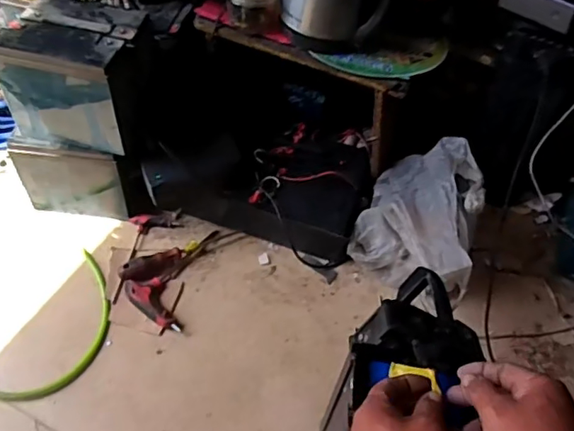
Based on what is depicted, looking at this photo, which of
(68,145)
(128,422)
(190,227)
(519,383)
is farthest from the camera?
(190,227)

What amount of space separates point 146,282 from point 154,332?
3.43 inches

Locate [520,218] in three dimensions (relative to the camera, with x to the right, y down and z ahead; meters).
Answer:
(0.480, 0.007, 1.099)

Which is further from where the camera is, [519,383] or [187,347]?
[187,347]

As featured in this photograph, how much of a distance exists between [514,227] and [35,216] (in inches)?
37.71

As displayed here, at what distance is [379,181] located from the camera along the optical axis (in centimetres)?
99.4

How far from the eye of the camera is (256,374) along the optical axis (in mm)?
851

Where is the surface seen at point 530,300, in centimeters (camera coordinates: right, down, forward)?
(44.0, 15.4, 96.8)

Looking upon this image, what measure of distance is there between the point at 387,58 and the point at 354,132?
0.18 metres

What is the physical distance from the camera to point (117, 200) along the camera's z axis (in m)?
0.98

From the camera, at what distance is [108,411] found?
79.5 centimetres

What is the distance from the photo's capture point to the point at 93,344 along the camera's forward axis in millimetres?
849

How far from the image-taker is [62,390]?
0.81 metres

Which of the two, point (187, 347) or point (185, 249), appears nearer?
point (187, 347)

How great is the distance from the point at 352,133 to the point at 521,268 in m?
0.41

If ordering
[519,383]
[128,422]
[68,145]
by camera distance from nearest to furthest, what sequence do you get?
1. [519,383]
2. [128,422]
3. [68,145]

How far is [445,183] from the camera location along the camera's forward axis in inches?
32.75

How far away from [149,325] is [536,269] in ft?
2.32

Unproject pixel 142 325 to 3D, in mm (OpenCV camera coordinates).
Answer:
(-232, 176, 874)

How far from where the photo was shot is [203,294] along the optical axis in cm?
92.1

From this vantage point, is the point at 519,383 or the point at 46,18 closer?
the point at 519,383

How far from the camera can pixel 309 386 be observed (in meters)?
0.84

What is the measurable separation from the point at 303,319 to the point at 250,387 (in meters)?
0.14
